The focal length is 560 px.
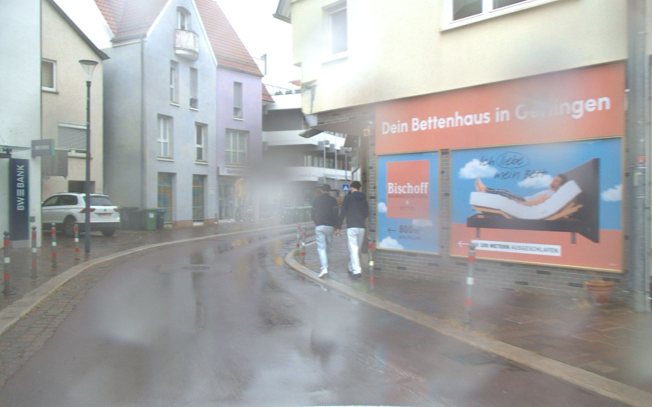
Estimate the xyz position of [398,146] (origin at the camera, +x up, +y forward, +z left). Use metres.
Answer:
(1.06, 10.88, -1.41)

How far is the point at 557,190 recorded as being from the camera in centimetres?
854

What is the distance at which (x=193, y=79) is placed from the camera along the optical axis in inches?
1244

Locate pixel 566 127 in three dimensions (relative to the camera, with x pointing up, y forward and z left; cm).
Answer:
(110, 839, -365)

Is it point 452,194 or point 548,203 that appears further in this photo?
point 452,194

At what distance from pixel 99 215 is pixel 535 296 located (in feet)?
56.5

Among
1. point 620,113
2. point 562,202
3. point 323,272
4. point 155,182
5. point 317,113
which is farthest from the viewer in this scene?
point 155,182

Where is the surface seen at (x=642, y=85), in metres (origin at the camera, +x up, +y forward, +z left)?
(1.43, 7.03, -4.03)

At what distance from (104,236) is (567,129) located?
18.1m

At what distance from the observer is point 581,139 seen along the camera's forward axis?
8.25 meters

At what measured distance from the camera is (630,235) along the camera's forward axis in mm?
7717

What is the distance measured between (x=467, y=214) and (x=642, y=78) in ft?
11.6

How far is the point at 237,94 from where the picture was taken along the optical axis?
116ft

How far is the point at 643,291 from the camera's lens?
7.03 m

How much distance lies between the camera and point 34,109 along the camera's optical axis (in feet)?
53.7

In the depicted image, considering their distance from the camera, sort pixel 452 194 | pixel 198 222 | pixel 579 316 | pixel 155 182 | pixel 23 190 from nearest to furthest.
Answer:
pixel 579 316, pixel 452 194, pixel 23 190, pixel 155 182, pixel 198 222

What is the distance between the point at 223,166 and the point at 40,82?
1777 centimetres

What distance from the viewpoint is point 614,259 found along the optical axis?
7.94 metres

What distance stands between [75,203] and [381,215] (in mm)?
14835

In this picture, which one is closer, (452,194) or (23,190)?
(452,194)

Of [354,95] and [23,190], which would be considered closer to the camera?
[354,95]

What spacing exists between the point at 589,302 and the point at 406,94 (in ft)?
16.2

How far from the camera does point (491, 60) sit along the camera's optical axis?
30.1ft
